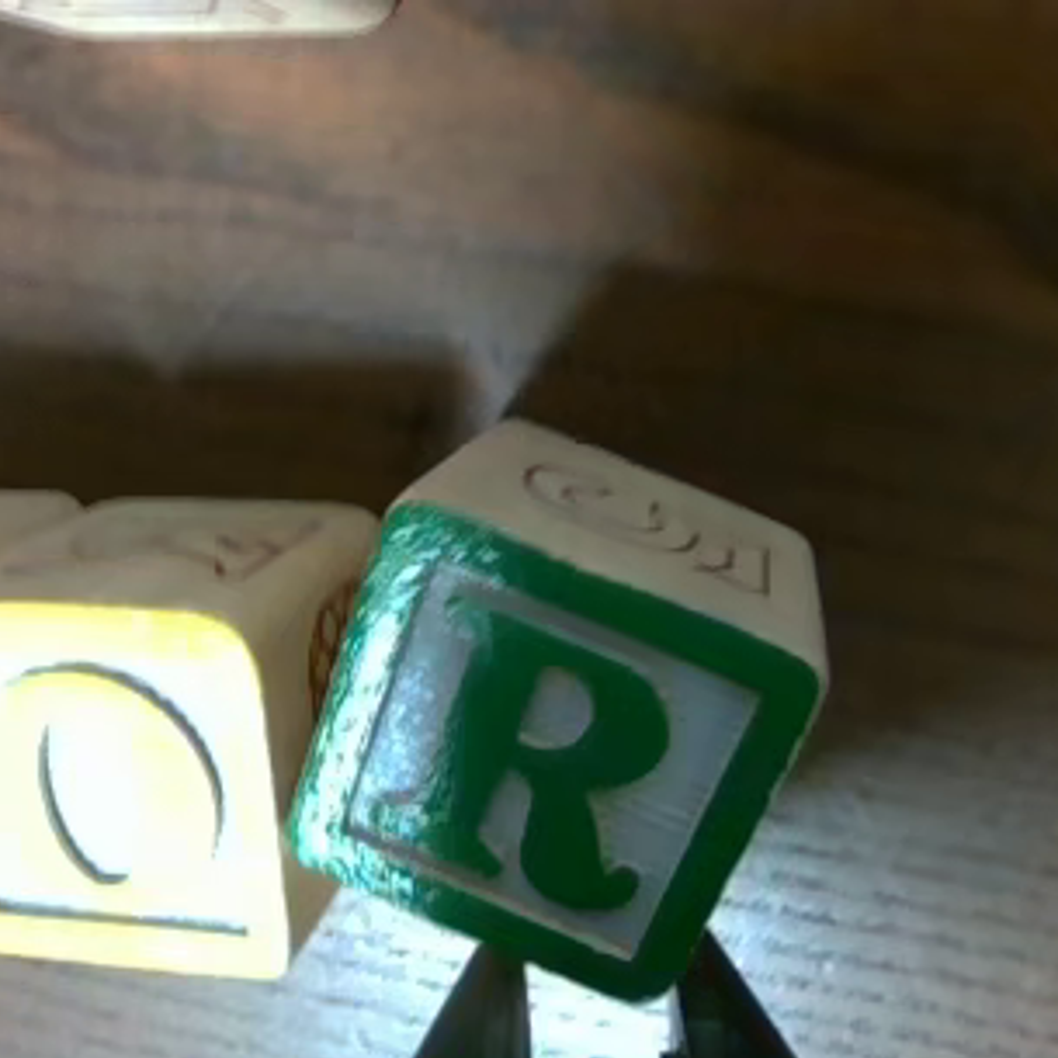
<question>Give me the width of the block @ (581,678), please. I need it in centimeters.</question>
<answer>The real-world width of the block @ (581,678) is close to 3 cm.</answer>
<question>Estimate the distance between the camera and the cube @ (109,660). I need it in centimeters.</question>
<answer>Looking through the camera, the cube @ (109,660) is about 8 cm away.</answer>
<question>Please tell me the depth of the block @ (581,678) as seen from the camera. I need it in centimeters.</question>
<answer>Relative to the camera, the block @ (581,678) sits at a depth of 7 cm.</answer>
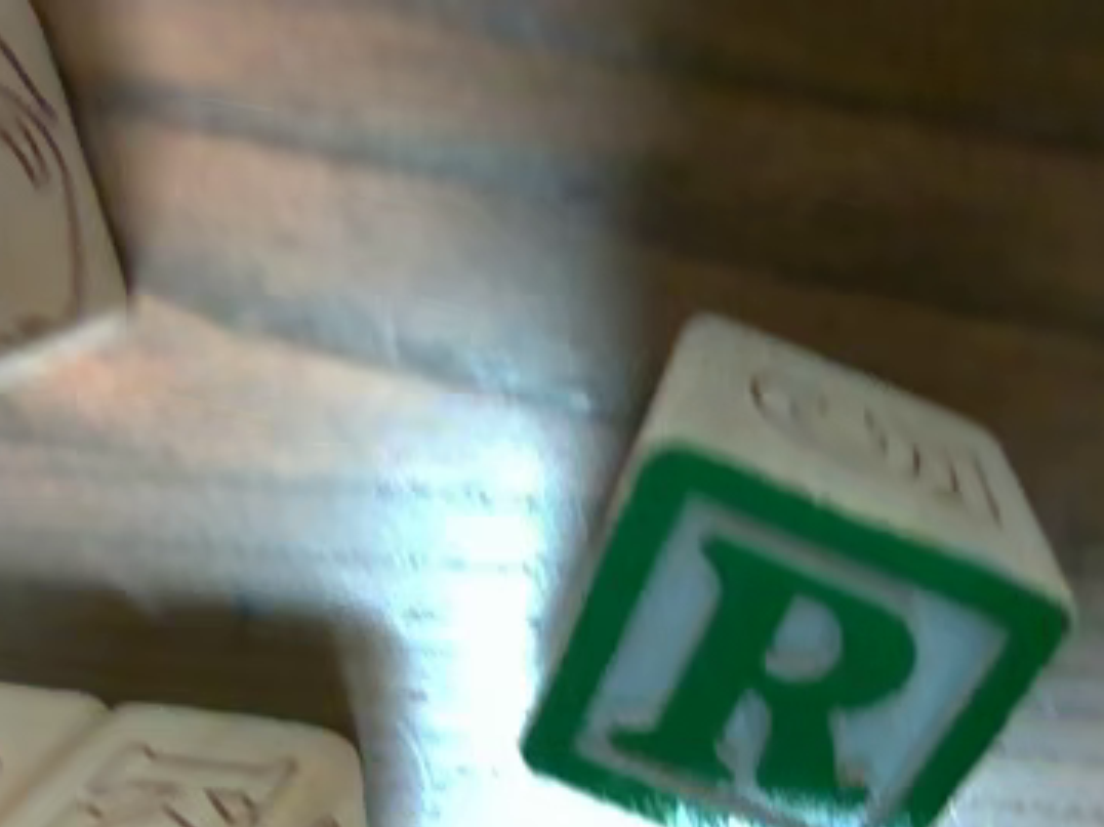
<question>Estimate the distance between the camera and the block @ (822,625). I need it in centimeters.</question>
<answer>Looking through the camera, the block @ (822,625) is about 7 cm away.</answer>
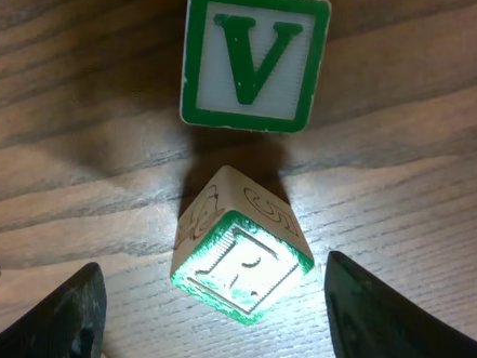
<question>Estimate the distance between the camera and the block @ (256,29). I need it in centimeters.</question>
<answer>Looking through the camera, the block @ (256,29) is about 7 cm away.</answer>
